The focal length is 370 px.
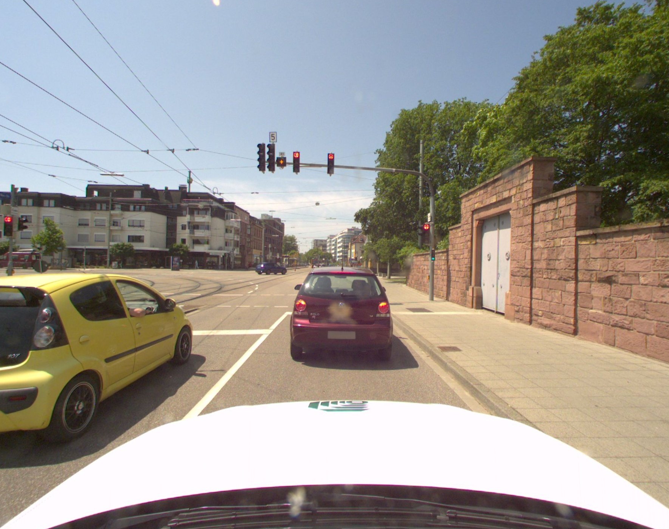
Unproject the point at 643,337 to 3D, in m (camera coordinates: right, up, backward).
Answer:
(4.60, -1.07, -5.47)

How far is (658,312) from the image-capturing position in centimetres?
521

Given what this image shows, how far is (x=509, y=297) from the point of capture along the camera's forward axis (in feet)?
31.2

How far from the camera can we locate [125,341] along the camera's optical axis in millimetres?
3966

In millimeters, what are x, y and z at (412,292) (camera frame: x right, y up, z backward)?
(4058, -1442, -19206)

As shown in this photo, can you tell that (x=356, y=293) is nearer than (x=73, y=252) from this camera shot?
Yes

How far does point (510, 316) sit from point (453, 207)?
1184 centimetres

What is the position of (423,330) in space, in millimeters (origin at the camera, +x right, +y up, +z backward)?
(1896, -1395, -7827)

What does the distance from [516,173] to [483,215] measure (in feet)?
7.86

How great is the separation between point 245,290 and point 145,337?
16.1m

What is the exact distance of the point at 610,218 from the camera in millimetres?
13923

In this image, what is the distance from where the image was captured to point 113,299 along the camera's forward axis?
13.8 ft

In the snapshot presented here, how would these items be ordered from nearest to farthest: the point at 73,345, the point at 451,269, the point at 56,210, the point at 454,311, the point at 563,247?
the point at 73,345, the point at 563,247, the point at 454,311, the point at 451,269, the point at 56,210

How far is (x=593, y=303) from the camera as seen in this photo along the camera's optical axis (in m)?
6.53

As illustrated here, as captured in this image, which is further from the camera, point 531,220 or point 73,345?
point 531,220

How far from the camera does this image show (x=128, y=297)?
4296 mm

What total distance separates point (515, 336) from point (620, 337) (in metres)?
1.59

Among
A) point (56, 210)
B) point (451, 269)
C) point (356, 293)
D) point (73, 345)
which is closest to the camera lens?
point (73, 345)

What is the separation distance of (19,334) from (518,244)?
9413 mm

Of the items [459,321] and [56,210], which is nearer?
[459,321]

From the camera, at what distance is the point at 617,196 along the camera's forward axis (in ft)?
44.9

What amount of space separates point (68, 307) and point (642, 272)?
7358 millimetres

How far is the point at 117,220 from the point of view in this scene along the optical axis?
214 ft
